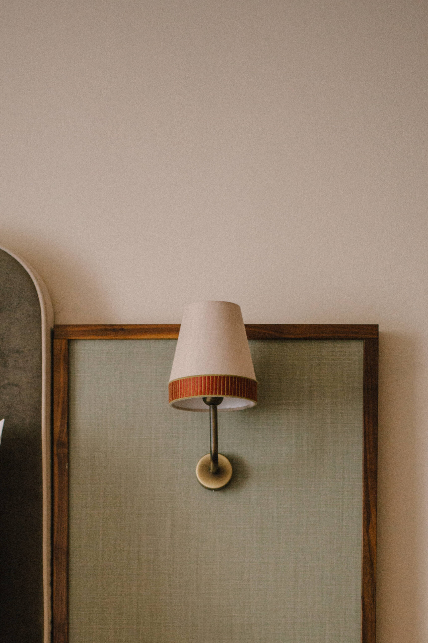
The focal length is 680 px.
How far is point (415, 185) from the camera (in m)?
1.26
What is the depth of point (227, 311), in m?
1.08
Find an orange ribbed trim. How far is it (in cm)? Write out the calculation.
Pixel: (213, 387)
Edge pixels: (167, 387), (256, 386)
Size in the image = sqrt((256 - 167)**2 + (387 - 386)**2) = 89 px
Physical size ~ 13.6 cm
Distance from the camera = focal length * physical size / size in the image = 680 * 13.6 / 89 = 103.9 cm
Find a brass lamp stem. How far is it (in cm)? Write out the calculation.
Pixel: (213, 431)
Edge pixels: (213, 397), (214, 472)
Size in the image = sqrt((214 - 213)**2 + (472 - 397)**2) = 75 px
Physical size ~ 12.6 cm
Distance from the camera = focal length * physical size / size in the image = 680 * 12.6 / 75 = 114.2 cm
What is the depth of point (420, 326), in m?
1.24
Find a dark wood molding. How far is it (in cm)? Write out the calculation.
Pixel: (252, 331)
Edge pixels: (54, 333), (378, 331)
Size in the image = sqrt((378 - 54)**2 + (333 - 331)**2) = 324 px
Physical size ~ 57.3 cm
Distance from the camera = focal length * physical size / size in the image = 680 * 57.3 / 324 = 120.3 cm
